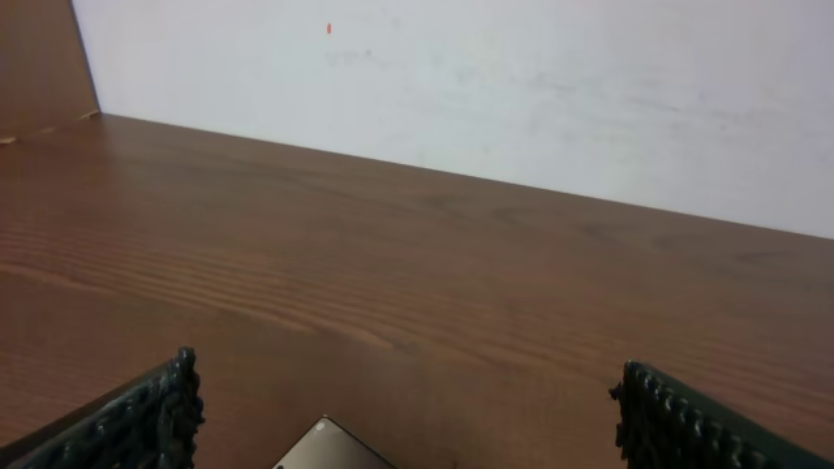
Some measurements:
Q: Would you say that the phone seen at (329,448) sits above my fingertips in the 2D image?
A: no
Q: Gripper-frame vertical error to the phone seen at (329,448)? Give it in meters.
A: 0.149 meters down
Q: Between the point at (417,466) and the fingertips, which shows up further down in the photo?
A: the point at (417,466)
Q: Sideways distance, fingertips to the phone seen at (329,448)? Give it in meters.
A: 0.053 meters left
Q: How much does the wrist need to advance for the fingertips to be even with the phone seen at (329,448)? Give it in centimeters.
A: 9.6 centimeters
